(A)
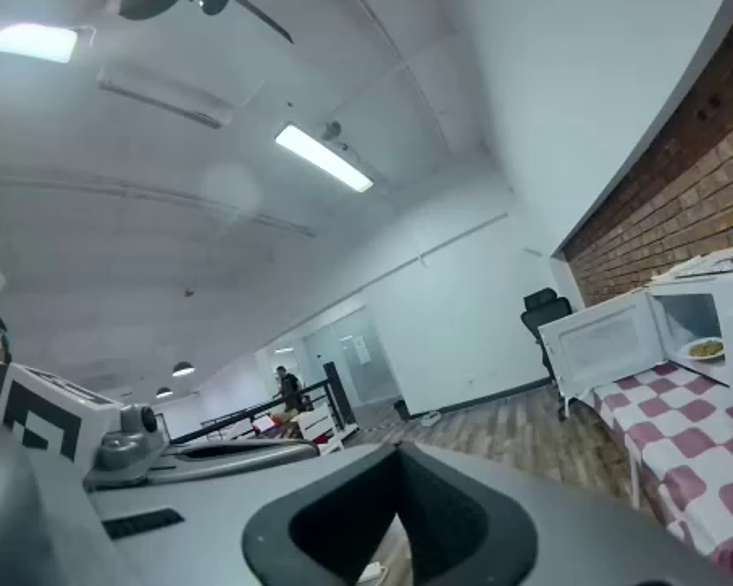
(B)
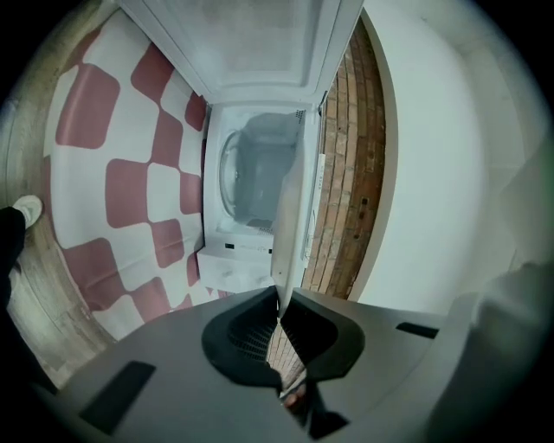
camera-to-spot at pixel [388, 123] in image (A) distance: 2.4 meters
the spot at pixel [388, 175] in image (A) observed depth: 3.2 meters
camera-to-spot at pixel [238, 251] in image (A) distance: 3.8 meters
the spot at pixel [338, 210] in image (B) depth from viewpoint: 0.6 meters
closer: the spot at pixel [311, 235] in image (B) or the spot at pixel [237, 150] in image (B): The spot at pixel [311, 235] in image (B)
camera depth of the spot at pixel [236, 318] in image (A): 5.4 meters
